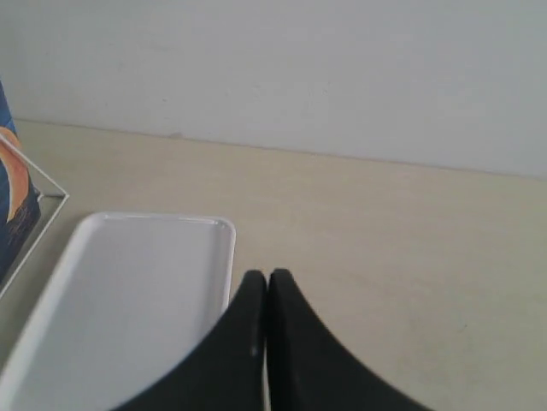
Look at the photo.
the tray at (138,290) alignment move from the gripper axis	14.2 cm left / 19.2 cm down
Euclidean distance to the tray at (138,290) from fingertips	37.6 cm
